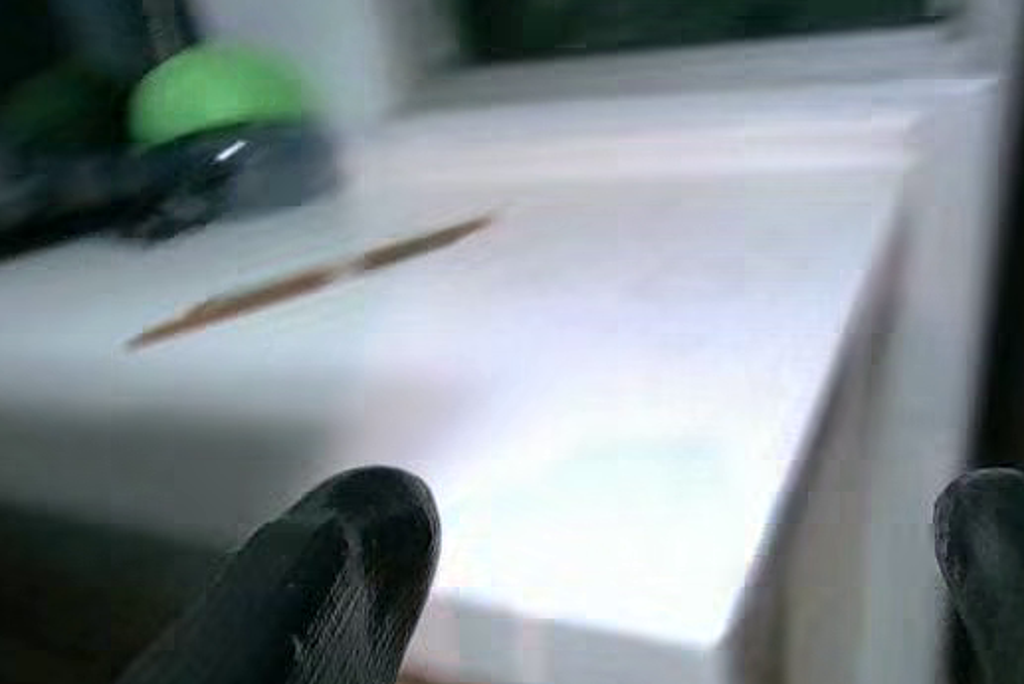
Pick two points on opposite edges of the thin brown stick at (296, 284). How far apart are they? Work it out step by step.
True size ≈ 23.9 cm
Opposite edges: (135, 336), (492, 221)
Apparent size = √((492 - 135)² + (336 - 221)²) = 375 px
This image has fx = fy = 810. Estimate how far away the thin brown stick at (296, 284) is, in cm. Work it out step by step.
Depth = focal length × true size / apparent size = 810 × 23.9 / 375 = 51.6 cm
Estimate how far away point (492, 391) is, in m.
0.342
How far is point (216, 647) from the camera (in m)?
0.063
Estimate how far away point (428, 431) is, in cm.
32.0
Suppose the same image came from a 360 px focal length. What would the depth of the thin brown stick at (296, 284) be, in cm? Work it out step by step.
Depth = focal length × true size / apparent size = 360 × 23.9 / 375 = 22.9 cm
